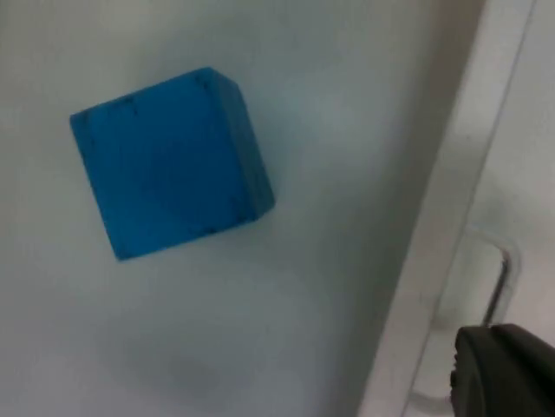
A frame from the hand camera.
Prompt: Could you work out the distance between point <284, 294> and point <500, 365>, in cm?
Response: About 13.4 cm.

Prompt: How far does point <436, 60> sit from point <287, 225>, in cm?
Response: About 8.7 cm.

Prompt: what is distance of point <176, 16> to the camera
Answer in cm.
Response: About 22.8 cm.

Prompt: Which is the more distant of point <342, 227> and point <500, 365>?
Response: Point <342, 227>.

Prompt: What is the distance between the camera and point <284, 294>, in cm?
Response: About 22.6 cm.

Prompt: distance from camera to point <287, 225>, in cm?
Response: About 22.3 cm.

